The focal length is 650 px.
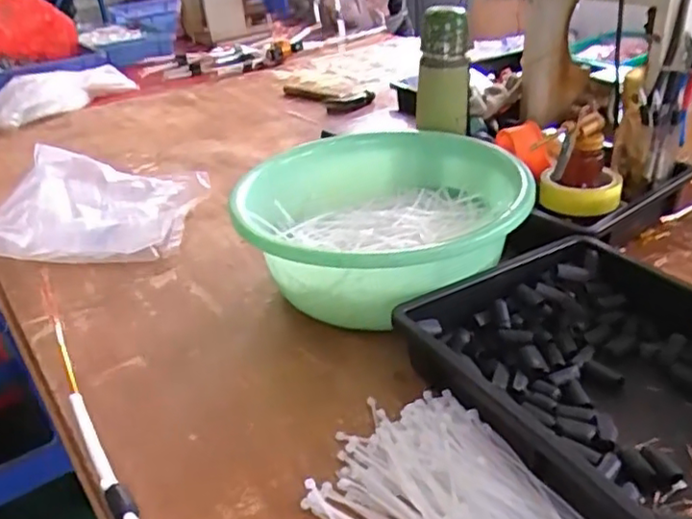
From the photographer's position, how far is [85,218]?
2.639 feet

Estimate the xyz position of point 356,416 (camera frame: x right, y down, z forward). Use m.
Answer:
(0.009, 0.134, 0.557)

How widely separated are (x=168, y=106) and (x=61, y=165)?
534mm

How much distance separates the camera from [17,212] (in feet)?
2.603

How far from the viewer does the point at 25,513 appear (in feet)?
4.125

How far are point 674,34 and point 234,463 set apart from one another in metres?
0.737

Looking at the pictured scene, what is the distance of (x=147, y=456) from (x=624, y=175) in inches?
25.06

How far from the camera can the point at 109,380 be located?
0.614m

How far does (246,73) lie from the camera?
1.568 metres

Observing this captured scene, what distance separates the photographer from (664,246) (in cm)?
75.9

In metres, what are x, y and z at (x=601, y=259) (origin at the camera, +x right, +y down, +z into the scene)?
(0.255, 0.000, 0.644)

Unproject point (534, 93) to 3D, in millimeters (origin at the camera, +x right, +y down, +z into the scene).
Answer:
(312, -274, 1069)

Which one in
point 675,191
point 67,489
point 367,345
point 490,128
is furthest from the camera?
point 67,489

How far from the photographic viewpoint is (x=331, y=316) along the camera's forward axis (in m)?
0.666

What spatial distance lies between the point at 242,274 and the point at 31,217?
265mm

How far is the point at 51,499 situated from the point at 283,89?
0.951 metres

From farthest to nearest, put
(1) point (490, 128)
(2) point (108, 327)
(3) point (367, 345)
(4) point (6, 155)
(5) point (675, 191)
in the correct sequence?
1. (4) point (6, 155)
2. (1) point (490, 128)
3. (5) point (675, 191)
4. (2) point (108, 327)
5. (3) point (367, 345)

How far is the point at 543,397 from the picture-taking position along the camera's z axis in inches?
21.16

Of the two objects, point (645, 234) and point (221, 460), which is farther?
point (645, 234)

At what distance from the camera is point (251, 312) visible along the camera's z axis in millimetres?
706

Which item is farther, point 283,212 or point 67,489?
point 67,489

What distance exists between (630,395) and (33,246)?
2.249 feet

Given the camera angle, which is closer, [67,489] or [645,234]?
[645,234]
